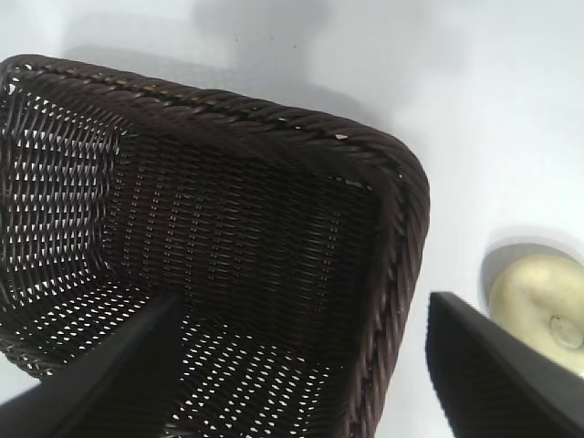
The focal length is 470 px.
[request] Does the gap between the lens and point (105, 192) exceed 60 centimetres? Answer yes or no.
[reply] no
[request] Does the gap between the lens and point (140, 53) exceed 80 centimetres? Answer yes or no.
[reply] no
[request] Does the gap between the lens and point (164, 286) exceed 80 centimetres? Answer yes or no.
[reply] no
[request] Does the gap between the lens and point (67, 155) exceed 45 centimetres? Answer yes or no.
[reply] no
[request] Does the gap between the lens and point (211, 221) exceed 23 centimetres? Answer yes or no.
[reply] yes
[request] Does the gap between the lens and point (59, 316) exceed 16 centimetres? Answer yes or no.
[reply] yes
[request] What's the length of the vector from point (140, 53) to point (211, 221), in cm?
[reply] 15.3 centimetres
